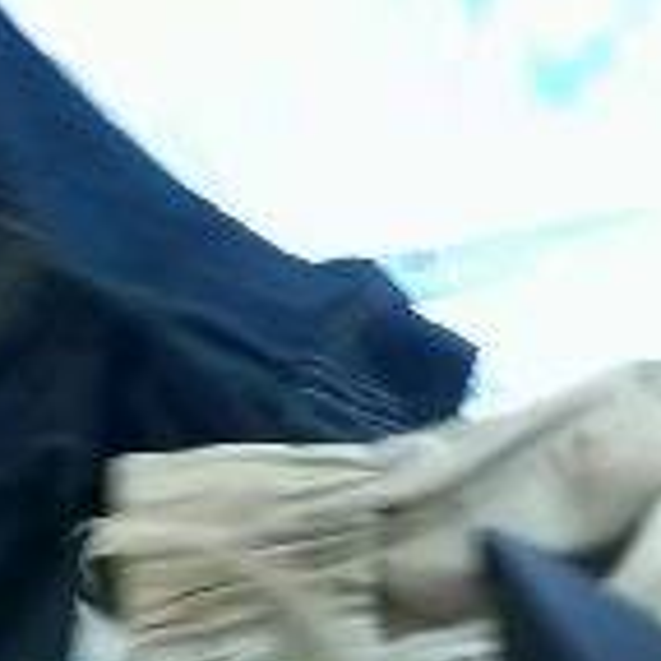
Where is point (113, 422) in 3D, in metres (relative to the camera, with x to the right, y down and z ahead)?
(-0.051, 0.022, 0.258)

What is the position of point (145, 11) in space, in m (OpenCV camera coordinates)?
(-0.046, -0.080, 0.278)

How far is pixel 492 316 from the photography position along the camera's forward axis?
0.914 feet

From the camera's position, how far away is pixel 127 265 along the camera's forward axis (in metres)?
0.26

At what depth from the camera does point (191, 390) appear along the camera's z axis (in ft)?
0.81

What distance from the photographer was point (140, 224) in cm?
26.2

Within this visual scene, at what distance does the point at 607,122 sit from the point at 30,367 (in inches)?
6.06

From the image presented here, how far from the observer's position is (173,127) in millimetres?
278

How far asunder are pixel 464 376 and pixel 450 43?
3.25 inches

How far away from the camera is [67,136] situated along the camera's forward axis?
268mm

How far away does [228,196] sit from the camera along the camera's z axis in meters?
0.28

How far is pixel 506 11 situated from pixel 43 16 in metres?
0.12

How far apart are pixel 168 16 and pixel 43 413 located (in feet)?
0.34

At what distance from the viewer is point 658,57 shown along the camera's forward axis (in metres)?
0.28

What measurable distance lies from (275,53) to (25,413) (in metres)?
0.11

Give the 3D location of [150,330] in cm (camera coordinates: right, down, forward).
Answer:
(-4.0, 0.0, 24.7)

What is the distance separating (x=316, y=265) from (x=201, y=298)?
0.03 m

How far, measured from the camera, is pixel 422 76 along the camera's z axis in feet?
0.91
